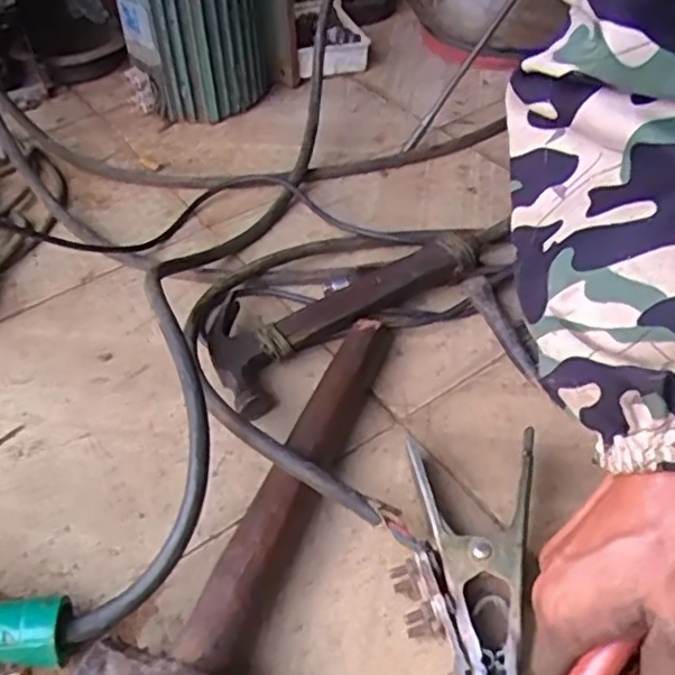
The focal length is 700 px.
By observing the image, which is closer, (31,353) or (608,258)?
(608,258)

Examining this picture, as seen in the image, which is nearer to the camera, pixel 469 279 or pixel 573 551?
pixel 573 551

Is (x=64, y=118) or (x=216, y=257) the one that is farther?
(x=64, y=118)

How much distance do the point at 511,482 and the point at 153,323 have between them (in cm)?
32.3

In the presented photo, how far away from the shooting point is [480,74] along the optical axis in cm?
85.7

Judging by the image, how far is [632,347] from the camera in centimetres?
28.9

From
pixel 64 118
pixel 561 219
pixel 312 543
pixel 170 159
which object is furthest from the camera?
pixel 64 118

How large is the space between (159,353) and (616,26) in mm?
417

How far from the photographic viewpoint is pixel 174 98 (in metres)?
0.818

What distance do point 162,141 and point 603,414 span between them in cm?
67.0

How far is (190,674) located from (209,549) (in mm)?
101

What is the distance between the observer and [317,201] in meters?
0.705

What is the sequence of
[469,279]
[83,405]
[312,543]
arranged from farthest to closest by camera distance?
[469,279] → [83,405] → [312,543]

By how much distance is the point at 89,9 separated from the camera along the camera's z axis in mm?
1091

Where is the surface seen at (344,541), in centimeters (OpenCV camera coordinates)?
(0.5, 13.1, 45.5)

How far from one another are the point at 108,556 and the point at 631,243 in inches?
14.34

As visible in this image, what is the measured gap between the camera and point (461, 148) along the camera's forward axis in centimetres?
76.3

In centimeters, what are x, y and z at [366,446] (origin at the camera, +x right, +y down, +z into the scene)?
(2.0, 7.8, 50.3)

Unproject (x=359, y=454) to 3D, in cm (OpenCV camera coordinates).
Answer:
(1.5, 8.3, 49.9)

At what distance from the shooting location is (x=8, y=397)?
0.552 metres

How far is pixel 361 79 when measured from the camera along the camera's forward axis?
35.33 inches

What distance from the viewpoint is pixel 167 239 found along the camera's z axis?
2.229 ft

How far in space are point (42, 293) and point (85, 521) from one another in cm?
25.7
